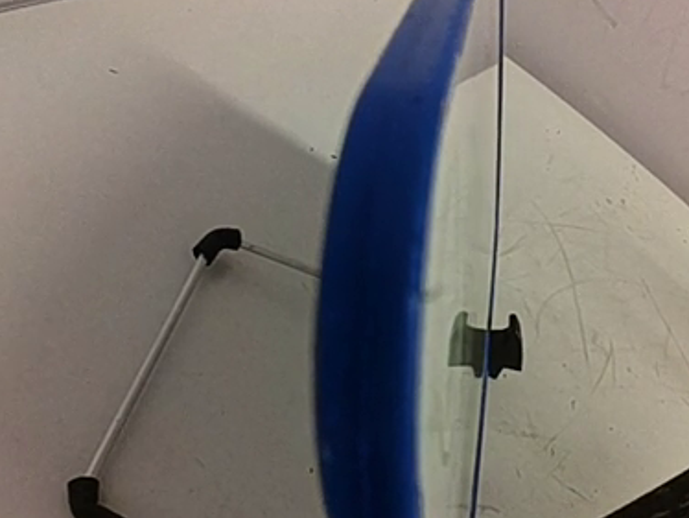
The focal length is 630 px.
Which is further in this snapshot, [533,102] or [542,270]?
[533,102]

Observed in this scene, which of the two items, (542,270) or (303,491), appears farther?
(542,270)

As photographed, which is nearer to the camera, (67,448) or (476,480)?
(67,448)

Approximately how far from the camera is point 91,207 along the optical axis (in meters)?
0.302

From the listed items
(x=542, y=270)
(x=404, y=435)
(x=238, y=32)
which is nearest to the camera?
(x=404, y=435)

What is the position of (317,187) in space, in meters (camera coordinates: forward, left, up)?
(0.384, 0.017, 0.044)

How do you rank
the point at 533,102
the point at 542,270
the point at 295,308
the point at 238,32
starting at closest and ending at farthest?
the point at 295,308
the point at 542,270
the point at 238,32
the point at 533,102

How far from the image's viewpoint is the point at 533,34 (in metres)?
0.704

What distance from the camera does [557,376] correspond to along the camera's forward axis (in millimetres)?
349

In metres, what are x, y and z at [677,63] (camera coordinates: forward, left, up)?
(0.618, -0.370, 0.228)

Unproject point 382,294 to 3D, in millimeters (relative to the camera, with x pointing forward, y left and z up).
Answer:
(37, -2, -2)

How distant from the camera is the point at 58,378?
0.232 m

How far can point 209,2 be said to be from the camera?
1.644 feet

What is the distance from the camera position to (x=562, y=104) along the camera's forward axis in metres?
0.680

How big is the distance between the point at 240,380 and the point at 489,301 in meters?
0.172

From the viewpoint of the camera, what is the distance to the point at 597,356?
0.378 meters

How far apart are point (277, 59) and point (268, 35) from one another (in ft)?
0.125

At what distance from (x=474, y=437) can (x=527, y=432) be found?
3.6 centimetres

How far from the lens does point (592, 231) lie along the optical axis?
0.492 meters

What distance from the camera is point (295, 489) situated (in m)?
0.240

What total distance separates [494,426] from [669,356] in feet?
0.651

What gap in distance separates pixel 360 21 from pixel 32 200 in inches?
16.23

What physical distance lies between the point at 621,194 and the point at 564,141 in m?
0.080
